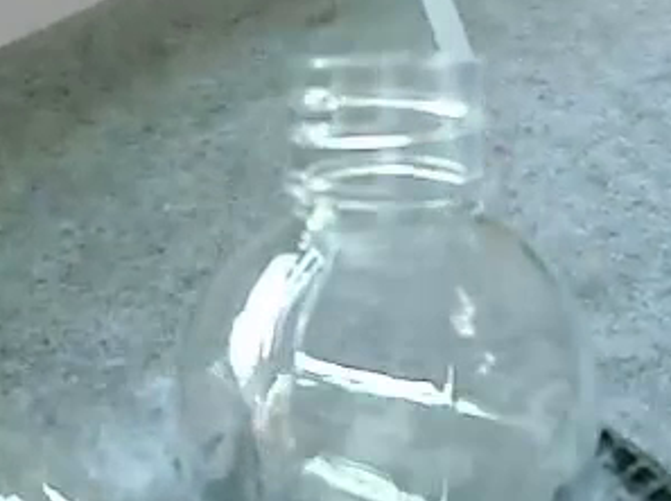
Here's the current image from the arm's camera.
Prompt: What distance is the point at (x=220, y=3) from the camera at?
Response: 21.4 inches.

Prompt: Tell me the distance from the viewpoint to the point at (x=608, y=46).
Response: 17.9 inches.

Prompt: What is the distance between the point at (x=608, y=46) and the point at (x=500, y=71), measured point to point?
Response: 2.0 inches.

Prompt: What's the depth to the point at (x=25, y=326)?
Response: 13.0 inches.

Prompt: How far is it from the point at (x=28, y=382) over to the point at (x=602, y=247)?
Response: 7.4 inches.

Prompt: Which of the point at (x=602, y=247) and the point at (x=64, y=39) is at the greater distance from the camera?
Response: The point at (x=64, y=39).

